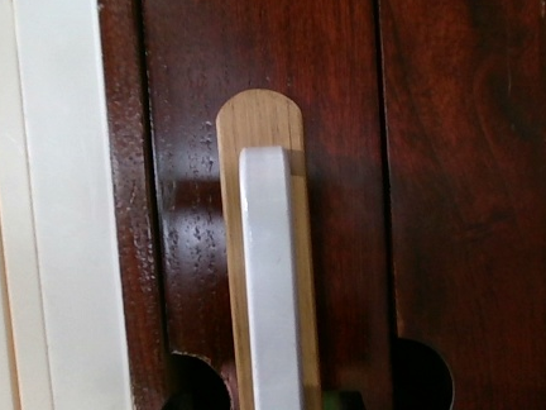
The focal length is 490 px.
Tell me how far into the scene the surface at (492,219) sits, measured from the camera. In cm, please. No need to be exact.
17 centimetres.
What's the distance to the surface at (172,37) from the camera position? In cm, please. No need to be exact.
17 centimetres.
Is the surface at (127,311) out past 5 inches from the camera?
Yes.
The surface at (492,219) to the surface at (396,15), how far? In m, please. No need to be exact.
0.08 metres.
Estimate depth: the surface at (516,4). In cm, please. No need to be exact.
17 centimetres.
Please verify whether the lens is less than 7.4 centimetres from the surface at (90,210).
No.
